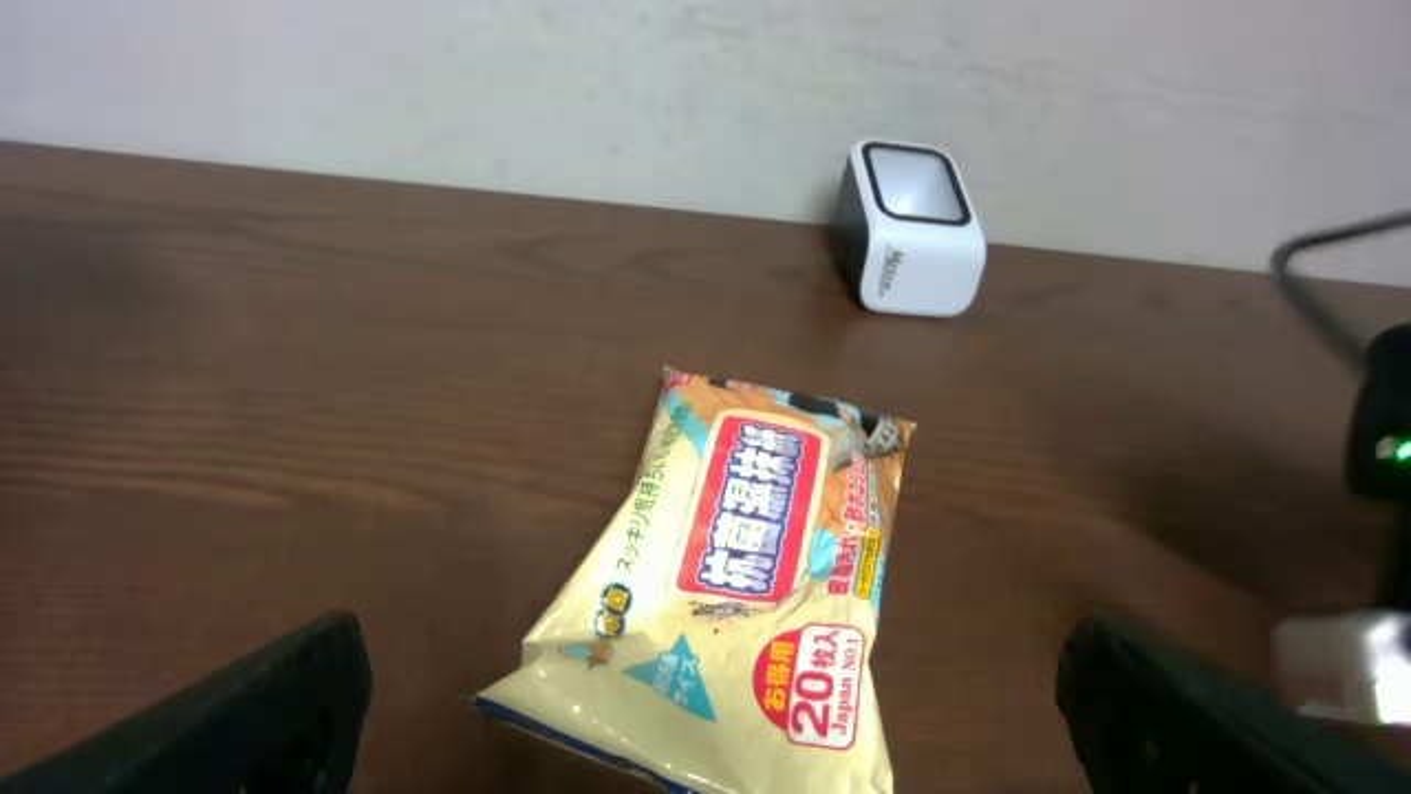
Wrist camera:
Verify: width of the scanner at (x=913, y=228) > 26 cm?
No.
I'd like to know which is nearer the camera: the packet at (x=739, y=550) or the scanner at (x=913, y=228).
The packet.
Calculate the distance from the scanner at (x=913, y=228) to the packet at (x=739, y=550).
Approximately 29.6 cm.
